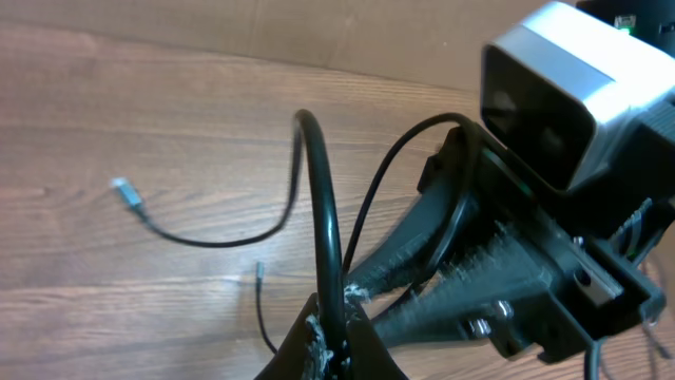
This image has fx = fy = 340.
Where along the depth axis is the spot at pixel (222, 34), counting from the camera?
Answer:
Around 553 millimeters.
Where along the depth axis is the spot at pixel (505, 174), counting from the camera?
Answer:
Around 142 millimeters.
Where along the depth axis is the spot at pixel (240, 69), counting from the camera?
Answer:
Around 589 millimeters.
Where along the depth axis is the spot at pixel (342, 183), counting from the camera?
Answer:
Around 576 millimeters.
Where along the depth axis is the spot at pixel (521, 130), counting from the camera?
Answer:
Around 114 millimeters.
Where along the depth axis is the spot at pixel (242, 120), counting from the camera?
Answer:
Around 554 millimeters.
